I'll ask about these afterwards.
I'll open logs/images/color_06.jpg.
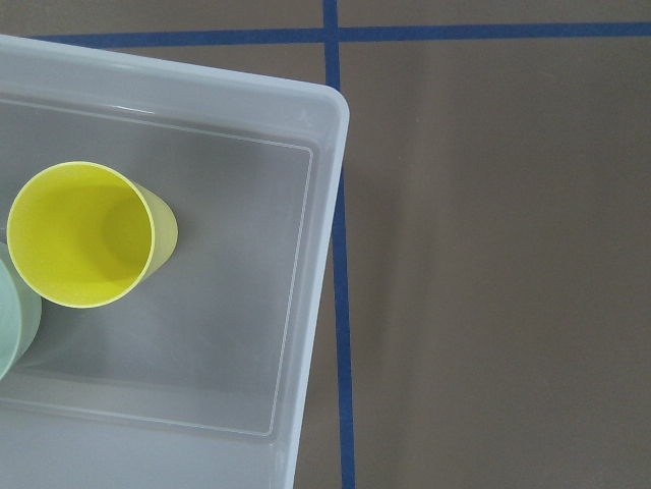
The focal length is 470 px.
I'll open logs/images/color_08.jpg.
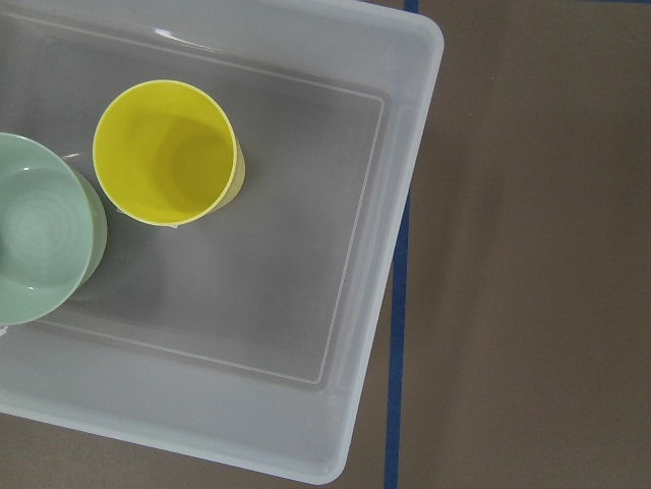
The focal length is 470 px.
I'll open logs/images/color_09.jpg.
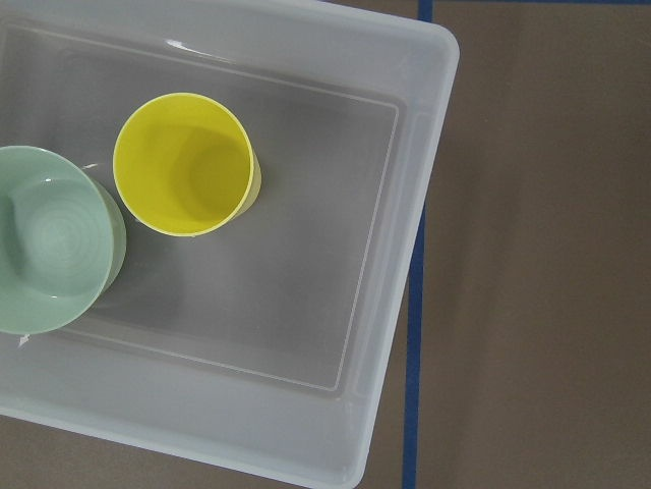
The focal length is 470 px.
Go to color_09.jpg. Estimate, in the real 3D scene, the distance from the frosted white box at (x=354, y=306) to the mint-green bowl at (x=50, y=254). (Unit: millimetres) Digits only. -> 226
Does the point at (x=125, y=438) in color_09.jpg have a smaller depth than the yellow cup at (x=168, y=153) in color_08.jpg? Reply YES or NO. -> YES.
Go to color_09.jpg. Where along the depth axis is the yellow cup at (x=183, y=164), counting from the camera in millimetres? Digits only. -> 325
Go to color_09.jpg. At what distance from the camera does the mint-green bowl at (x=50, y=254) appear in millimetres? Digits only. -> 347
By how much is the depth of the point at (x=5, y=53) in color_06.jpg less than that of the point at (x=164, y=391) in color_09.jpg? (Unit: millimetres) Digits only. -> 80
